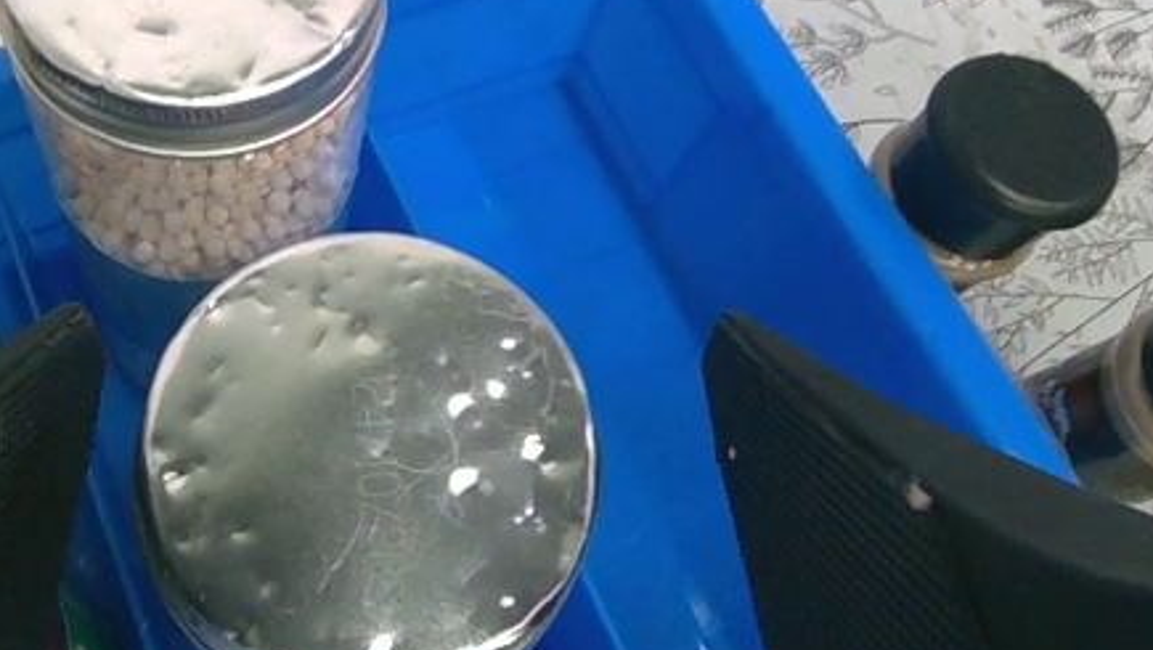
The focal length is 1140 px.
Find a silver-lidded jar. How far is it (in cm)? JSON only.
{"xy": [369, 481], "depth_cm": 13.5}
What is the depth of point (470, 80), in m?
0.321
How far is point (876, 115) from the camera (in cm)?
36.1
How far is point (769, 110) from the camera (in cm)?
25.7
